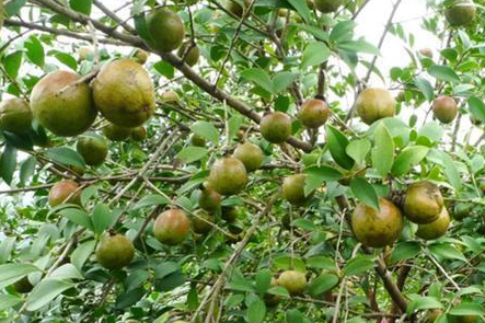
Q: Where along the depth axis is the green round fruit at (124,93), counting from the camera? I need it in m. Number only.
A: 0.471
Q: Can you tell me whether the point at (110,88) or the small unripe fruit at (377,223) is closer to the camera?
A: point at (110,88)
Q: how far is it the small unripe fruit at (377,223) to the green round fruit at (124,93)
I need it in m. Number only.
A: 0.208
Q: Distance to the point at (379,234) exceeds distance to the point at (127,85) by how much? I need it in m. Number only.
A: 0.072
